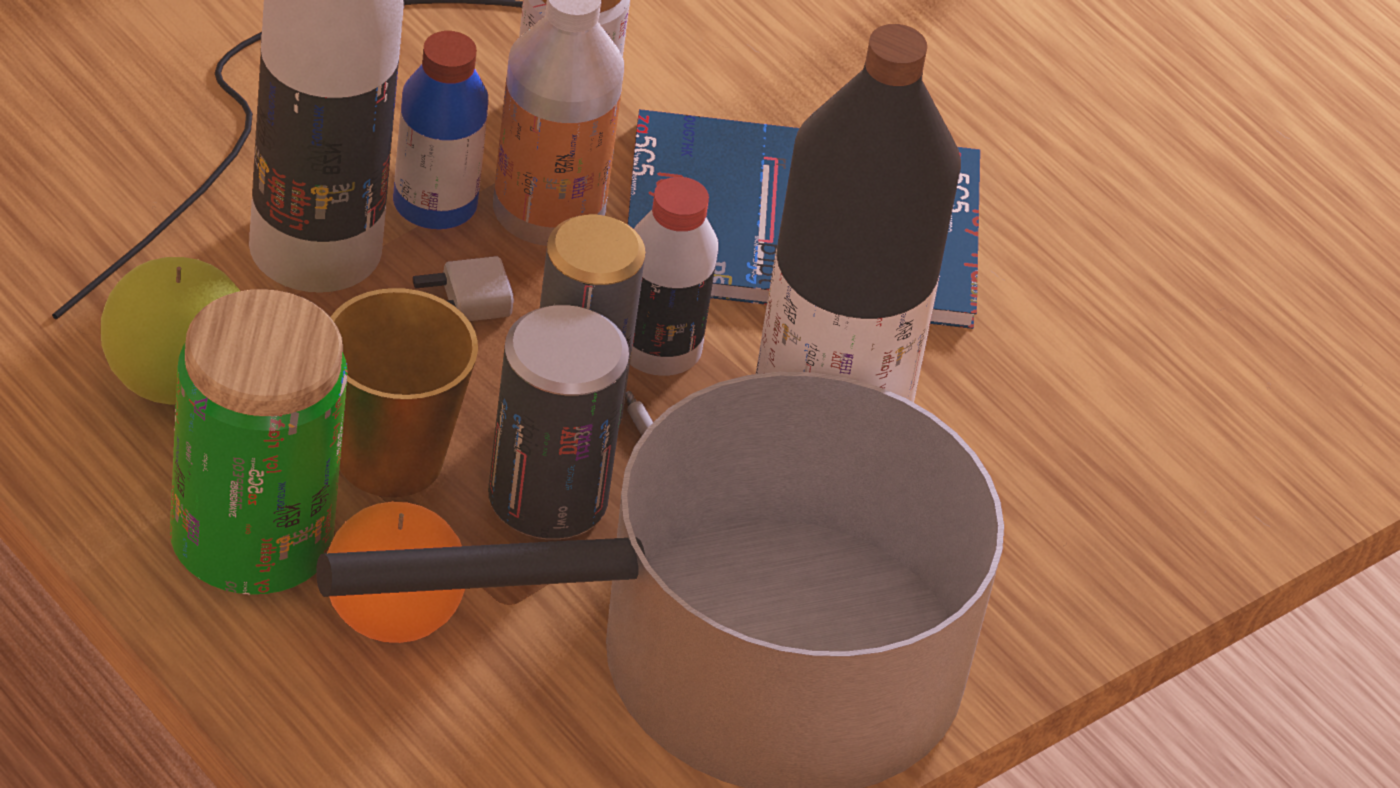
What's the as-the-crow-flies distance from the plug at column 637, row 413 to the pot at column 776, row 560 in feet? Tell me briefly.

approx 0.4 ft

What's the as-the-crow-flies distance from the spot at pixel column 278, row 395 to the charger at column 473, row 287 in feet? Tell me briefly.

approx 0.9 ft

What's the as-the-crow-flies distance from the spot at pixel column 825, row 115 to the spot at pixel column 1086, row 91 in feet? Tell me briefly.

approx 1.5 ft

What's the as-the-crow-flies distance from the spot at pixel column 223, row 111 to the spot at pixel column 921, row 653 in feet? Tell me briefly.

approx 2.0 ft

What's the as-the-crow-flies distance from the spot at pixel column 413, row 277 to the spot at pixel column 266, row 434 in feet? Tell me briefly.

approx 0.9 ft

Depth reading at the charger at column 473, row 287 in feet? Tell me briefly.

Looks like 9.1 ft.

